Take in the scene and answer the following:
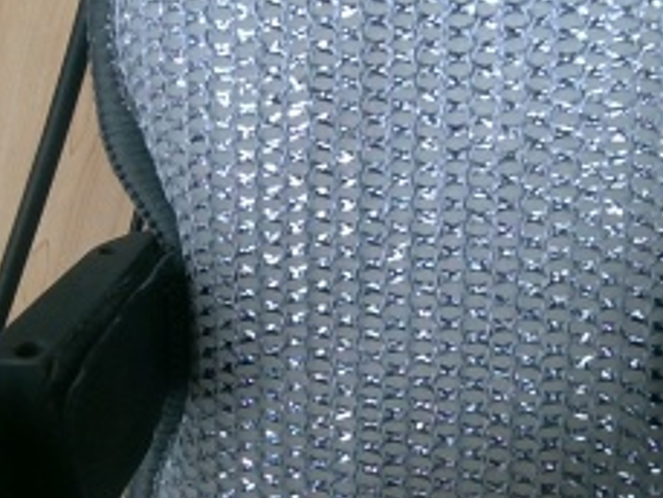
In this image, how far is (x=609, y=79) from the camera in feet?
0.252

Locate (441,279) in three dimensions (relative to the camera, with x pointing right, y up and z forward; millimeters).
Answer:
(15, -4, 84)

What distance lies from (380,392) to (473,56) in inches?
1.80

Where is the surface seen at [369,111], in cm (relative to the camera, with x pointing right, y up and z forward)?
(0.5, 1.8, 8.1)

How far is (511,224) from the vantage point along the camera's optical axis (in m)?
0.082

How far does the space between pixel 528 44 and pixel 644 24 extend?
0.047 ft

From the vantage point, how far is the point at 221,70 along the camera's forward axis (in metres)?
0.080

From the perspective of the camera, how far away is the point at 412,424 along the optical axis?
86 mm

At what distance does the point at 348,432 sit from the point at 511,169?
42 mm

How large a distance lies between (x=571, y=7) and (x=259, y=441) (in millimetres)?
70

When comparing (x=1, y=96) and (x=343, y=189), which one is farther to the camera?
(x=1, y=96)

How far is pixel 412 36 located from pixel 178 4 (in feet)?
0.099

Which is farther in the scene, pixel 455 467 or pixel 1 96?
pixel 1 96

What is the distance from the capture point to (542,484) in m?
0.087

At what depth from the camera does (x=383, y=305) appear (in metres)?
0.085

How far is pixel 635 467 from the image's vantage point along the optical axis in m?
0.087

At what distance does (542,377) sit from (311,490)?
0.117 feet

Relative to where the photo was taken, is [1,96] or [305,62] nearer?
[305,62]

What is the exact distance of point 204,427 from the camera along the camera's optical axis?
9.0 centimetres

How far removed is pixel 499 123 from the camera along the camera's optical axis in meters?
0.079

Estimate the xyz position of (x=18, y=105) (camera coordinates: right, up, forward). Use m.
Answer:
(-0.130, 0.060, 0.261)
